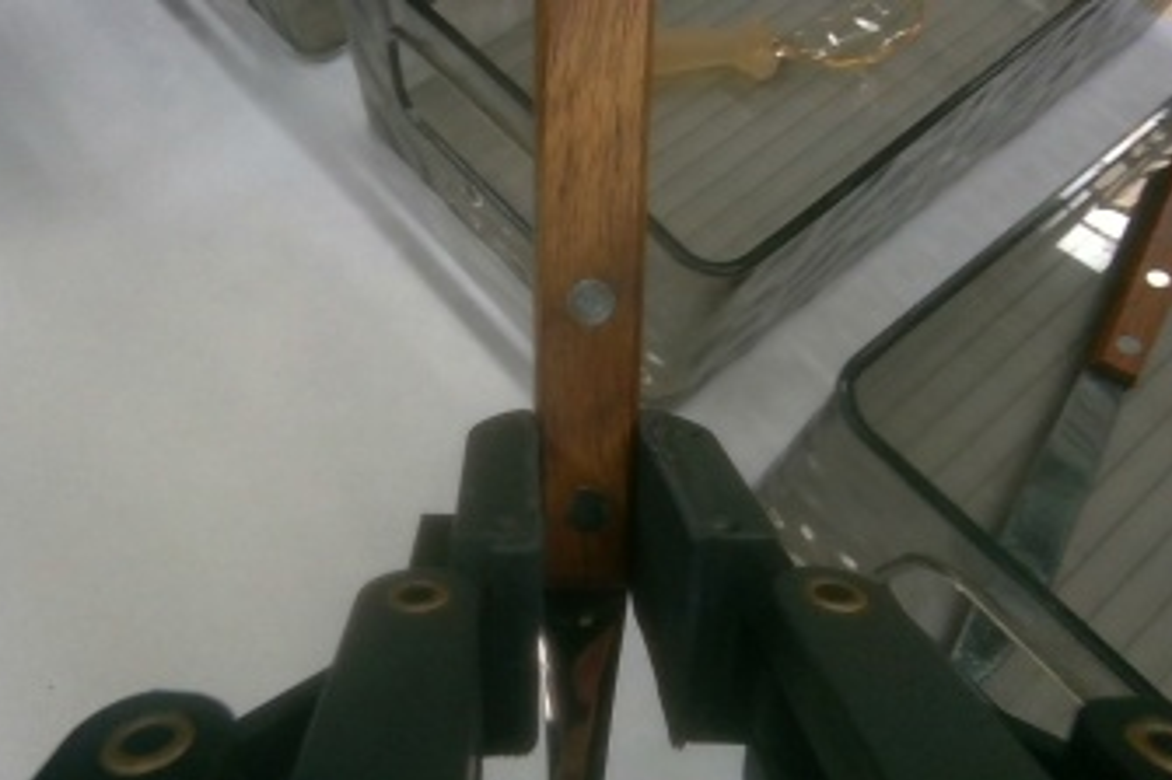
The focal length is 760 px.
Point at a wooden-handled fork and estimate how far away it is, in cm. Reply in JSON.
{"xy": [589, 211], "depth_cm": 8.1}
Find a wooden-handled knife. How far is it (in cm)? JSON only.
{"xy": [1121, 351], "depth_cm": 21.5}
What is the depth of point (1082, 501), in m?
0.210
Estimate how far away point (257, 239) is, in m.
0.248
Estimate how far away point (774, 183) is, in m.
0.253
